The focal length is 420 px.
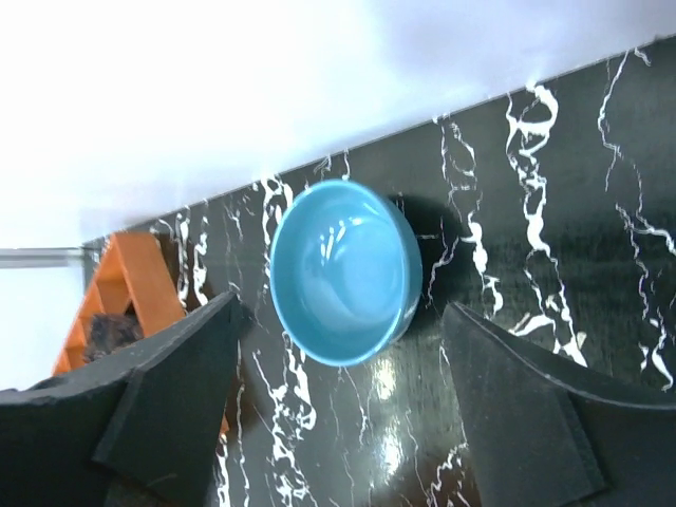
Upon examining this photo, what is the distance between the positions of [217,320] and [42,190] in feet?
1.066

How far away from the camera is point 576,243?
209 mm

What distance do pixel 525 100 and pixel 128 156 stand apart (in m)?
0.259

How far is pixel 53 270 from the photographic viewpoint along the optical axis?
0.711m

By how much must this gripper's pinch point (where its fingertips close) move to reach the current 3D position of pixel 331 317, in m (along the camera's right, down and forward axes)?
(-0.006, 0.023, 0.147)

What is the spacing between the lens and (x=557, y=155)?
0.214m

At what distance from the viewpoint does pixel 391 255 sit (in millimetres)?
276

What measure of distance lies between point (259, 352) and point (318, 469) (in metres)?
0.113

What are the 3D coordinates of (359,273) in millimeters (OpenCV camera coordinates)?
(12, 11, 291)

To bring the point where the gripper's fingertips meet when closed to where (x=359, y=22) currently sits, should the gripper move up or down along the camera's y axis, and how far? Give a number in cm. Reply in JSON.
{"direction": "up", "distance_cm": 11.2}

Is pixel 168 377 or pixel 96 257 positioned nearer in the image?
pixel 168 377

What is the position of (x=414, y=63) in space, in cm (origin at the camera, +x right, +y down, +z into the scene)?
(3.5, -9.3, 19.6)

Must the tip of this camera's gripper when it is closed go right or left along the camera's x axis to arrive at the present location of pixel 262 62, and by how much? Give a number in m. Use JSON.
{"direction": "left", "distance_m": 0.034}

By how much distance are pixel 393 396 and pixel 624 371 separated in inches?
5.48

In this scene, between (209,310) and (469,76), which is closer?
(209,310)

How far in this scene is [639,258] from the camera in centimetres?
19.1

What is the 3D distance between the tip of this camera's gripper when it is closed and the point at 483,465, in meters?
0.067

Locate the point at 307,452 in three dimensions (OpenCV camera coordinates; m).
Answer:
(-0.028, 0.160, 0.339)

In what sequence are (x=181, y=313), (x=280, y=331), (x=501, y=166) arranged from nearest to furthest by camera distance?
(x=501, y=166), (x=280, y=331), (x=181, y=313)

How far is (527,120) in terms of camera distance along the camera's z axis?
0.733ft

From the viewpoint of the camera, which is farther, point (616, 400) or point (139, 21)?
point (139, 21)

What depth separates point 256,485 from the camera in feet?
1.268

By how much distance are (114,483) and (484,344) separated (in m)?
0.087

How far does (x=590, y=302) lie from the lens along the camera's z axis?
0.671 ft

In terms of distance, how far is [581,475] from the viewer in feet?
0.209

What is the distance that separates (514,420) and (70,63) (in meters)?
0.208

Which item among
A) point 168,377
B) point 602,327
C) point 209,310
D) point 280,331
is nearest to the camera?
point 168,377
